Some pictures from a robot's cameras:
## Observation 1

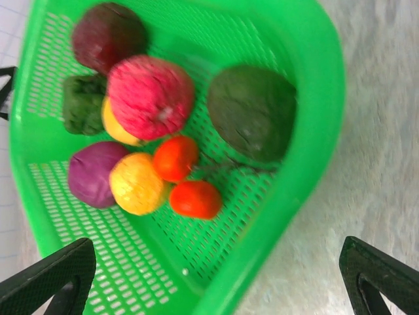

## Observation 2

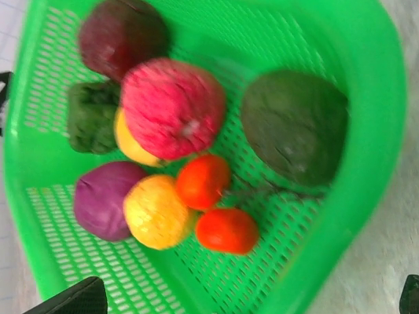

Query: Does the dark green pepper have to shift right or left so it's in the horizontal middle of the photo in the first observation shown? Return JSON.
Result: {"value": "right"}
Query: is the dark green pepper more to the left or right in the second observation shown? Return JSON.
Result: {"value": "left"}
